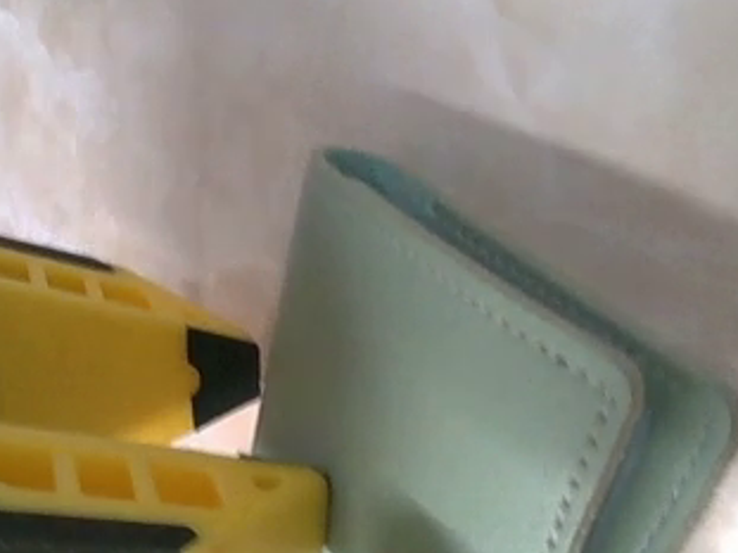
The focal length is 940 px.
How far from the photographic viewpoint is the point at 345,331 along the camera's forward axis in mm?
145

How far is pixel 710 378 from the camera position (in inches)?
4.46

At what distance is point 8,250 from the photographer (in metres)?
0.181

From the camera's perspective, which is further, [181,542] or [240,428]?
[240,428]

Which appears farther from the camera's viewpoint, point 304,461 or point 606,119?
point 304,461

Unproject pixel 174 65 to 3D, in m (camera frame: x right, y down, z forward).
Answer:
(-0.044, -0.047, 0.215)

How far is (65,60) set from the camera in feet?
0.866

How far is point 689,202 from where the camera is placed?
11.5 cm

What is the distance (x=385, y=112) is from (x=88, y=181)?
0.423 feet

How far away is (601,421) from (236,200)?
113 mm

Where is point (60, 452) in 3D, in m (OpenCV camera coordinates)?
(-0.042, 0.024, 0.126)

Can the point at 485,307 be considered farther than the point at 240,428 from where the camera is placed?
No

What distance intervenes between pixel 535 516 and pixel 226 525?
0.041 m

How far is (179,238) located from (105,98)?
50 millimetres

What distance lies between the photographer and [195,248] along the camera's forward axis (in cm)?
21.5

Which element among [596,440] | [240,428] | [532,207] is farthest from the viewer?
[240,428]

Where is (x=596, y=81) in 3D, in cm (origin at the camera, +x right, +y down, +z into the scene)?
(3.0, -2.5, 12.5)

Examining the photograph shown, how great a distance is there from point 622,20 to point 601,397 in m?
0.049

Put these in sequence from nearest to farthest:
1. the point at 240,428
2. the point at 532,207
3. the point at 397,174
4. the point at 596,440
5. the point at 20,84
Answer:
the point at 596,440 < the point at 532,207 < the point at 397,174 < the point at 240,428 < the point at 20,84

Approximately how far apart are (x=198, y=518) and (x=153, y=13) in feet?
0.450

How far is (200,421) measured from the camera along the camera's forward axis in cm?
19.0

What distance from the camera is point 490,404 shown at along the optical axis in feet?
0.394

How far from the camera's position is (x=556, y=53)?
0.425ft
